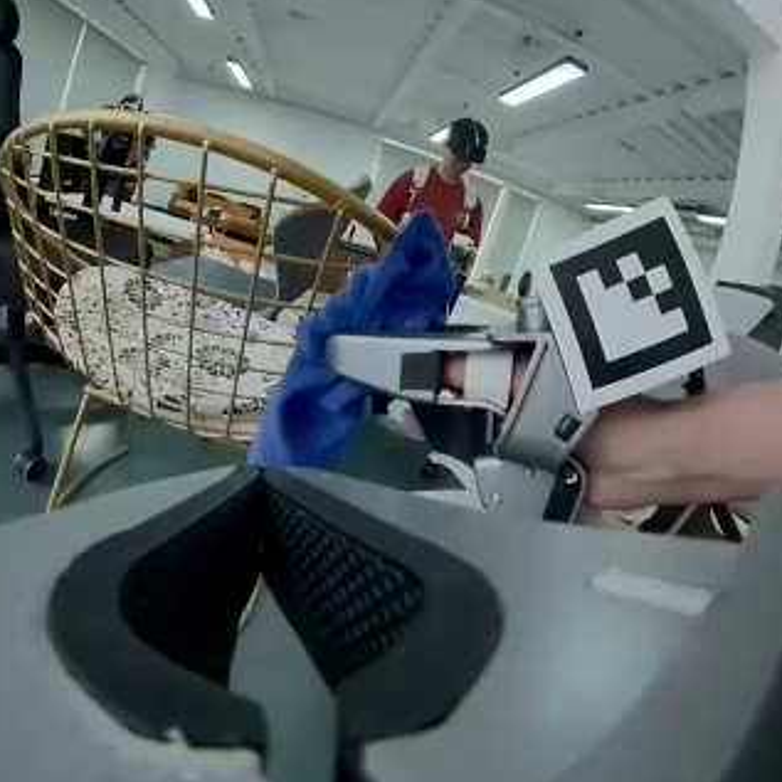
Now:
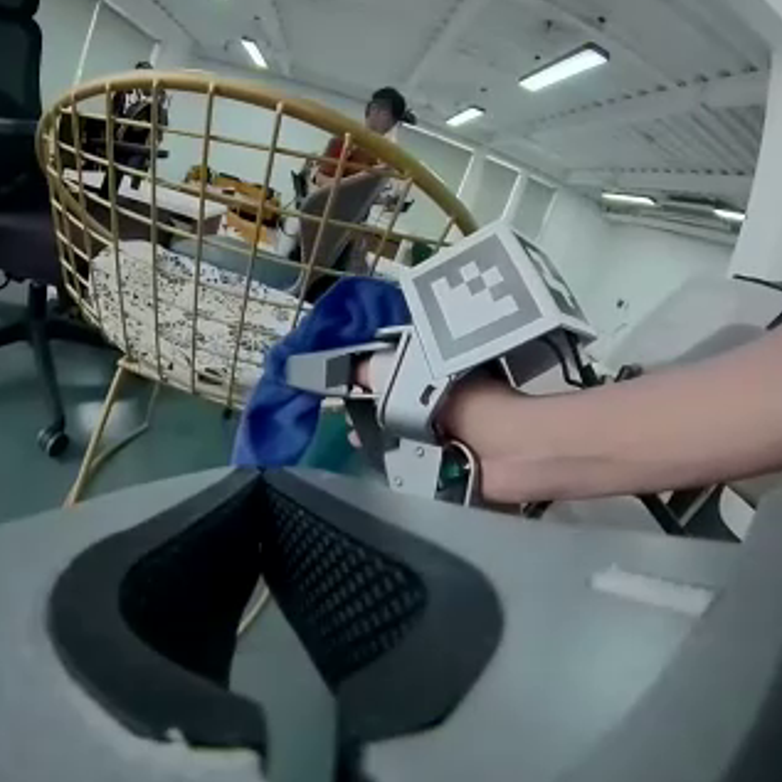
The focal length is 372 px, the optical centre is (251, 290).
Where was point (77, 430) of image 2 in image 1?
[54, 454]
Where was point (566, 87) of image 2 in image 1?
[546, 101]
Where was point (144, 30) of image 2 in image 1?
[130, 52]
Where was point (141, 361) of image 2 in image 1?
[104, 387]
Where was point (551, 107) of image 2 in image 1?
[532, 120]
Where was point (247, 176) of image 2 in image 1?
[237, 195]
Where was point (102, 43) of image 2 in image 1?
[88, 64]
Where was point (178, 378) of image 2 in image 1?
[139, 404]
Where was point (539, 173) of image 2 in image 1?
[522, 186]
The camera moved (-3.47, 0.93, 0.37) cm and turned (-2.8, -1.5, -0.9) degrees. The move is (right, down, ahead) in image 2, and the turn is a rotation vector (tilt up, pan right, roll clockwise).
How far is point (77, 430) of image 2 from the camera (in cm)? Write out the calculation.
In image 1: (54, 454)
Lens distortion: too large to triangulate
Estimated depth ≈ 83.5 cm
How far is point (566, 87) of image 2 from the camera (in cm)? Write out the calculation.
In image 1: (546, 101)
Lens distortion: too large to triangulate
Estimated depth ≈ 280.1 cm
